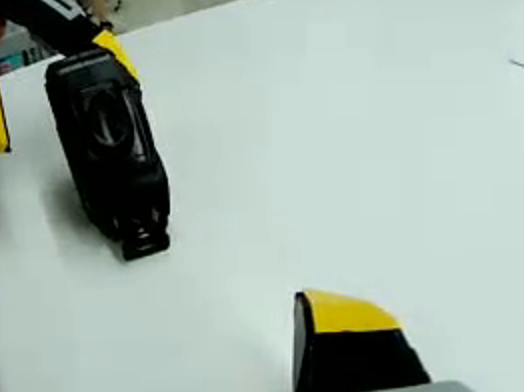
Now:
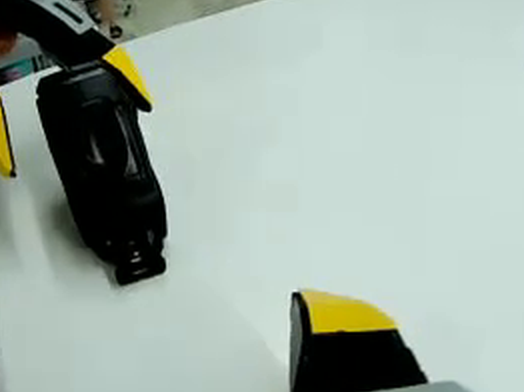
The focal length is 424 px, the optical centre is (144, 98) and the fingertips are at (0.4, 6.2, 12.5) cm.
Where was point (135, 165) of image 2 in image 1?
[140, 146]
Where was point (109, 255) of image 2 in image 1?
[114, 231]
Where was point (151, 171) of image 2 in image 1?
[155, 151]
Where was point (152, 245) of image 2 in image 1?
[157, 222]
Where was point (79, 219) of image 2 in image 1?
[84, 196]
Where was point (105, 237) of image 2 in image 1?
[111, 215]
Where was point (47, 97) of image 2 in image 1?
[55, 81]
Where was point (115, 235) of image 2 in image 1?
[120, 213]
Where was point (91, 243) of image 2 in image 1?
[96, 220]
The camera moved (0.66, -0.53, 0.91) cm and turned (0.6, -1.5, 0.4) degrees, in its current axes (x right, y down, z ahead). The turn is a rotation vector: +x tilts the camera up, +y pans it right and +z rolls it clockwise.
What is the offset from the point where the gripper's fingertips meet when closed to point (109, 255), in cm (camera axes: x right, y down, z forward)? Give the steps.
In image 1: (114, 231)
Lens distortion: too large to triangulate
Estimated depth ≈ 19.4 cm
Right of the camera ≈ -1.7 cm
Down from the camera ≈ 7.6 cm
From the fingertips = (right, down, depth) − fingertips = (-1.7, 7.6, 19.4) − (0.4, 6.2, 12.5) = (-2.1, 1.4, 6.9) cm
Would the fingertips close on that exact spot? no
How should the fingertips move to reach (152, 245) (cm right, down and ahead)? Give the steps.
In image 1: (157, 222)
Lens distortion: too large to triangulate
Estimated depth ≈ 18.9 cm
Right of the camera ≈ 0.3 cm
Down from the camera ≈ 6.9 cm
From the fingertips = (right, down, depth) − fingertips = (0.3, 6.9, 18.9) − (0.4, 6.2, 12.5) = (-0.1, 0.7, 6.4) cm
Would the fingertips close on that exact spot? no
